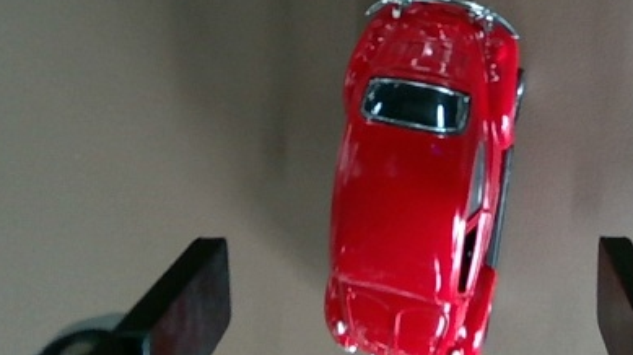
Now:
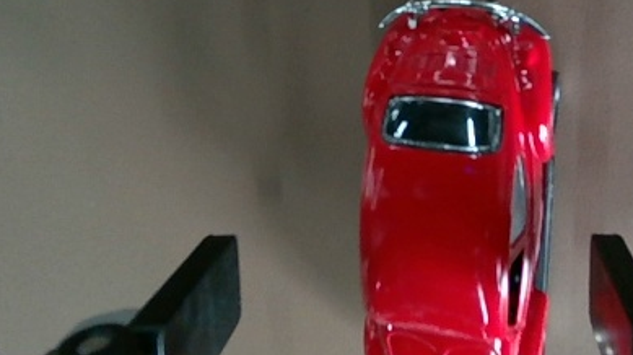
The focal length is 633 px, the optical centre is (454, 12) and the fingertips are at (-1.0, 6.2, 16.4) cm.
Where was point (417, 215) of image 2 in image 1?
[385, 187]
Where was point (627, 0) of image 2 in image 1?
[591, 10]
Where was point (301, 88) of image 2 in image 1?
[290, 66]
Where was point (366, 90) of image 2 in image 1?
[349, 70]
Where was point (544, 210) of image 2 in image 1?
[500, 193]
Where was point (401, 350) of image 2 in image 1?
[358, 313]
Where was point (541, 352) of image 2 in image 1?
[485, 322]
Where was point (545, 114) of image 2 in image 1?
[509, 106]
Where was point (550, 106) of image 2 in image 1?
[514, 99]
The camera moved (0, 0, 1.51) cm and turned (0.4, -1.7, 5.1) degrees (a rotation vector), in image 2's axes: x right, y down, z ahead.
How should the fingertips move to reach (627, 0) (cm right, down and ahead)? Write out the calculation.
Match in image 1: (591, 10)
Lens distortion: small
With the camera's turn undone = (591, 10) rotated by (-0.4, 1.7, -5.1) degrees = (610, 1)
Parallax in x = 610 − 627 = -17 px
Pixels from centre = 610 − 454 = 156 px
Depth = (focal length × move right − pixels from centre × move ahead) ÷ parallax = (633 × 0 − 156 × 1.51) ÷ (-17) = (0 − 235.56) ÷ (-17) = -235.56 ÷ (-17) = 13.9 cm
Right of the camera = (x − centre x) × depth ÷ focal length = (627 − 454) × 13.9 ÷ 633 = 3.8 cm
Down from the camera = (y − centre y) × depth ÷ focal length = (0 − 12) × 13.9 ÷ 633 = -0.3 cm
From the fingertips = (right, down, depth) − fingertips = (3.8, -0.3, 13.9) − (-1.0, 6.2, 16.4) = (4.8, -6.5, -2.5) cm
Between the fingers? no
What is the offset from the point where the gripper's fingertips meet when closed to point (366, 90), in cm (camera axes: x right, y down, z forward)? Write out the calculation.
Match in image 1: (349, 70)
Lens distortion: small
With the camera's turn undone = (349, 70) rotated by (-0.4, 1.7, -5.1) degrees = (374, 82)
Parallax in x = 374 − 366 = 8 px, too small to triangulate
Depth ≈ 14.6 cm
Right of the camera = (x − centre x) × depth ÷ focal length = (366 − 454) × 14.6 ÷ 633 = -2.0 cm
Down from the camera = (y − centre y) × depth ÷ focal length = (90 − 12) × 14.6 ÷ 633 = 1.8 cm
From the fingertips = (right, down, depth) − fingertips = (-2.0, 1.8, 14.6) − (-1.0, 6.2, 16.4) = (-1.0, -4.4, -1.8) cm
Between the fingers? no
